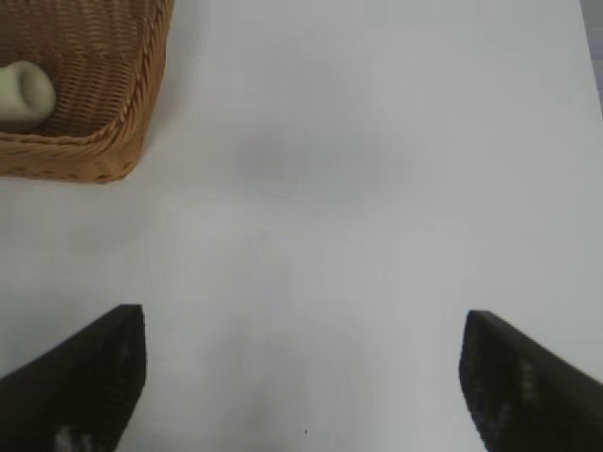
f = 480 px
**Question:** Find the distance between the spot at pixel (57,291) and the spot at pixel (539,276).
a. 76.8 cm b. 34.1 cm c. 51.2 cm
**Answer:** b.

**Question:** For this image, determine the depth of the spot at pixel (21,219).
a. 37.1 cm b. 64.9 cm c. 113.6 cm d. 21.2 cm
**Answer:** a.

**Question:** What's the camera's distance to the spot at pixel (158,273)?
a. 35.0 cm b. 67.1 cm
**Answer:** a.

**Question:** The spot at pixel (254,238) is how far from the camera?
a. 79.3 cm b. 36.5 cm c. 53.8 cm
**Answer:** b.

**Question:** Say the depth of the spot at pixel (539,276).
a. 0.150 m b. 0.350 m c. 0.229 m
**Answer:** b.

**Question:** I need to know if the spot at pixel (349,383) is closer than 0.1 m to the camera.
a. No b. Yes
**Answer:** a.

